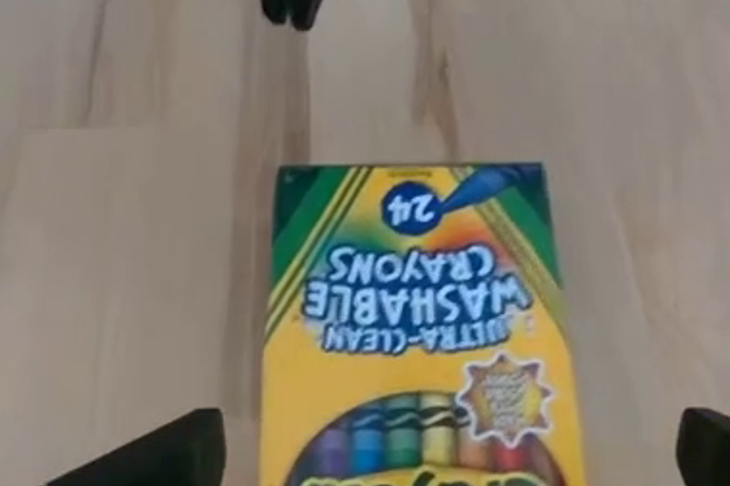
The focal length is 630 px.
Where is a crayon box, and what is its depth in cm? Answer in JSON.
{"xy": [422, 459], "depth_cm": 13.5}
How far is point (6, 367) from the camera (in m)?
0.171
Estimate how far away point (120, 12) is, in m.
0.220
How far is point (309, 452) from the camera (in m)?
0.136
